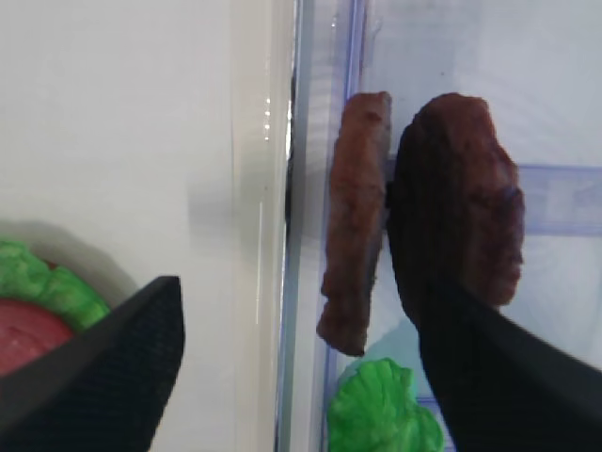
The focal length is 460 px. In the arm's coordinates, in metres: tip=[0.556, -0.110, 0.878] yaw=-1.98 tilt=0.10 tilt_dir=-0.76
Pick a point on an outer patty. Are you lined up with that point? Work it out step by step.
Outer patty: pixel (461, 208)
Spot straight below the gripper: (294, 207)
Offset right in the picture ~ 0.045 m
Offset up in the picture ~ 0.024 m
Picture right, in the arm's axes = (cos(yaw), sin(yaw)) = (cos(-1.98), sin(-1.98)) = (-0.398, -0.917)
Picture up, in the arm's axes = (-sin(yaw), cos(yaw)) = (0.917, -0.398)
Move = offset right * picture right + offset up * picture up = 0.045 * (-0.398, -0.917) + 0.024 * (0.917, -0.398) = (0.004, -0.051) m
New position = tip + move = (0.556, -0.110) + (0.004, -0.051) = (0.560, -0.161) m
Length of the move = sqrt(0.004**2 + (-0.051)**2) = 0.051 m
Lined up (within 0.02 m)? 0.051 >= 0.02, so no
